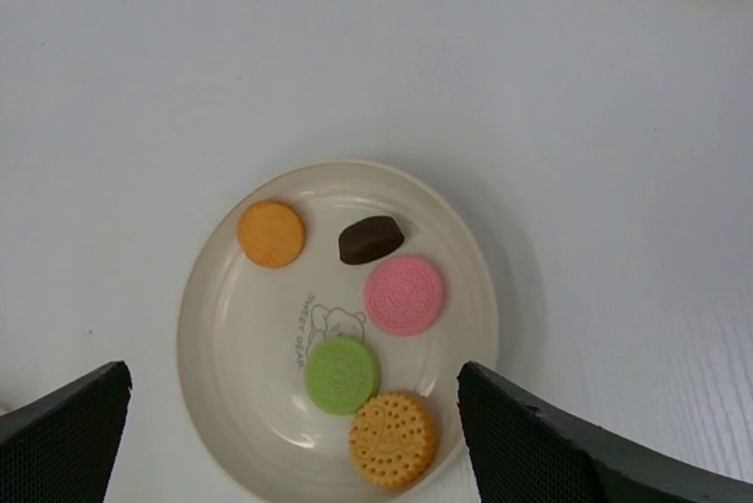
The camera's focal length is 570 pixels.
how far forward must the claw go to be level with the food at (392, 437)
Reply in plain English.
4.8 centimetres.
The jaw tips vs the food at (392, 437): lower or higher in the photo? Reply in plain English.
In the photo, the jaw tips appear higher than the food at (392, 437).
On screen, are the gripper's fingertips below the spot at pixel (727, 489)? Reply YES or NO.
NO.
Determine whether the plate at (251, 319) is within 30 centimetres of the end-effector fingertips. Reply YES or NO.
YES.
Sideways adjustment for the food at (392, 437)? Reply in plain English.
From here, 4.9 centimetres to the right.
